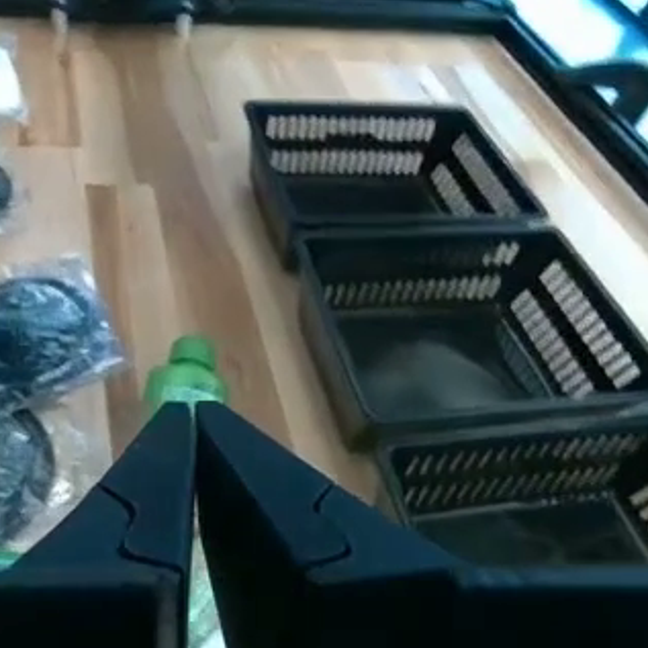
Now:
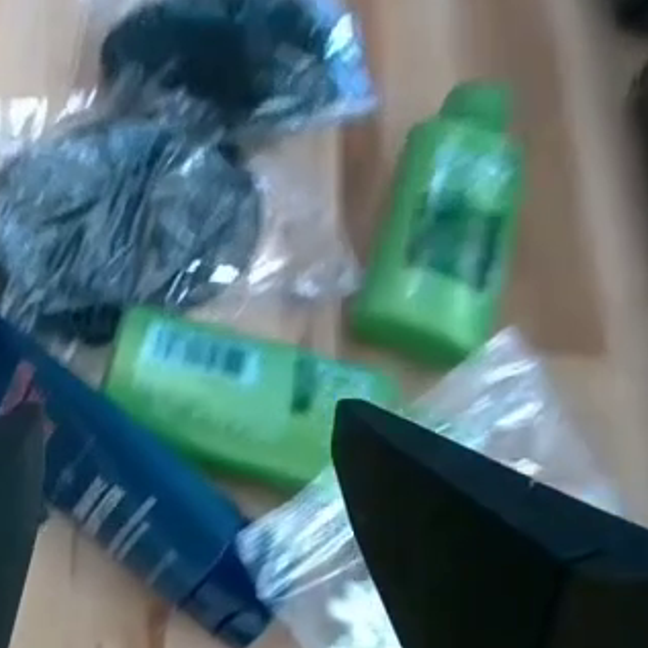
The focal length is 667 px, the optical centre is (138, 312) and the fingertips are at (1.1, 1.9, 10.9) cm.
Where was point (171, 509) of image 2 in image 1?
out of view
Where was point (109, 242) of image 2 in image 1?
out of view
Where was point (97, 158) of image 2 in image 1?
out of view
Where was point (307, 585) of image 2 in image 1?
out of view
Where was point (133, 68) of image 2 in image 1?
out of view
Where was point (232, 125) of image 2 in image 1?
[22, 395]
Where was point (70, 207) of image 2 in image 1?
out of view
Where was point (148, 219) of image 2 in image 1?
out of view
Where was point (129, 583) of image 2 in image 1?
out of view
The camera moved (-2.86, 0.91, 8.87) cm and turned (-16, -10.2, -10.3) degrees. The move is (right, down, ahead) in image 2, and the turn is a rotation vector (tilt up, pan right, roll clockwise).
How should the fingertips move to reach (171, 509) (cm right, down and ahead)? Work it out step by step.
In image 1: out of view, so can't triangulate
Depth by eye ~ 15.4 cm
Right of the camera = (x - centre x) * depth / focal length = (171 - 138) * 15.4 / 667 = 0.8 cm
Down from the camera = (y - centre y) * depth / focal length = (509 - 312) * 15.4 / 667 = 4.5 cm
From the fingertips = (right, down, depth) - fingertips = (0.8, 4.5, 15.4) - (1.1, 1.9, 10.9) = (-0.3, 2.6, 4.5) cm
Is that point where the fingertips would close? no
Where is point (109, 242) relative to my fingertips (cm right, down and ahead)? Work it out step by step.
In image 1: out of view, so can't triangulate
Depth by eye ~ 21.0 cm
Right of the camera = (x - centre x) * depth / focal length = (109 - 138) * 21.0 / 667 = -0.9 cm
Down from the camera = (y - centre y) * depth / focal length = (242 - 312) * 21.0 / 667 = -2.2 cm
From the fingertips = (right, down, depth) - fingertips = (-0.9, -2.2, 21.0) - (1.1, 1.9, 10.9) = (-2.0, -4.1, 10.1) cm
Is that point where the fingertips would close? no
